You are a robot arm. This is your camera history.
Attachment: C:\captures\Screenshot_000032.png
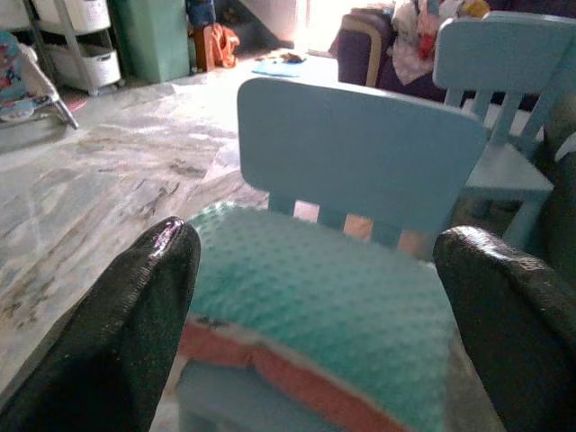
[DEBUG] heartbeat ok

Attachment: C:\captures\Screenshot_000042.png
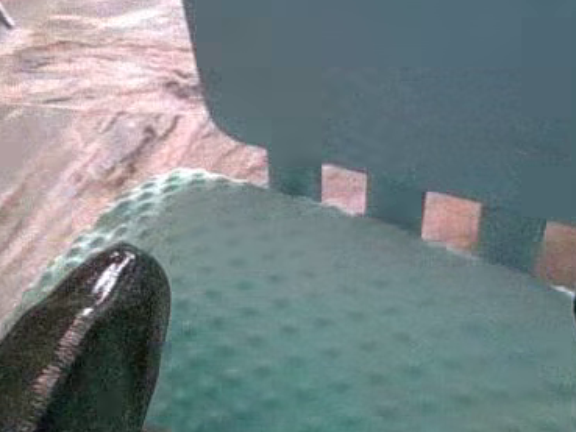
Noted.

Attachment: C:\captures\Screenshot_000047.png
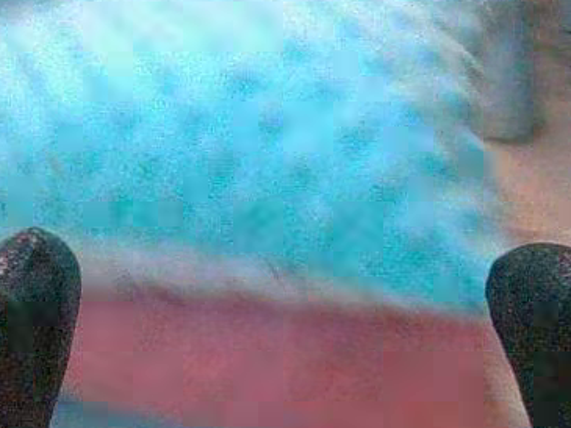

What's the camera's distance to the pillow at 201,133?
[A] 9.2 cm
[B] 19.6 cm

[B]

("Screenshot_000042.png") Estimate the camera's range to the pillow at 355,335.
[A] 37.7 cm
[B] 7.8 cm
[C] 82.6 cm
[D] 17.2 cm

[A]

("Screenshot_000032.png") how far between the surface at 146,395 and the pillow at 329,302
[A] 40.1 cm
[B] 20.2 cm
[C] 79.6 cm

[A]

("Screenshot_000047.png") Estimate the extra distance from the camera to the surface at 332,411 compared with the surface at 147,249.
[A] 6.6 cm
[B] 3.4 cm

[B]

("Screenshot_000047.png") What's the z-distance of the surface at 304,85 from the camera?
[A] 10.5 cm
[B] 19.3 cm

[B]

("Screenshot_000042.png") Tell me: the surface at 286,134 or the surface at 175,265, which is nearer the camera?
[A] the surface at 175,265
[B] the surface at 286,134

[A]

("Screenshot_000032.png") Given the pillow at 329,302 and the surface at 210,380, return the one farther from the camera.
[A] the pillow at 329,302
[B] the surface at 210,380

[B]

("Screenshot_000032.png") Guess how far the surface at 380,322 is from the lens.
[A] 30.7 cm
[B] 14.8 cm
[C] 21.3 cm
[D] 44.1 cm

[D]

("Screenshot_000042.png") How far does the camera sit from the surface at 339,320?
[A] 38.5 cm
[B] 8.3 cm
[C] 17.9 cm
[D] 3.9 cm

[A]

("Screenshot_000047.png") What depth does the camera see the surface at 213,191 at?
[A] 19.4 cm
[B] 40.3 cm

[A]

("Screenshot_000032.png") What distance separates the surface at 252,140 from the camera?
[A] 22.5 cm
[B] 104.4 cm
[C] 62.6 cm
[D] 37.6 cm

[C]

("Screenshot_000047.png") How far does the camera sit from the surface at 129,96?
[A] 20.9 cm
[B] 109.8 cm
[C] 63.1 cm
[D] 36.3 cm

[A]

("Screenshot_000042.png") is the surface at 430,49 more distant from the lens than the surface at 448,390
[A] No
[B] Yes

[B]

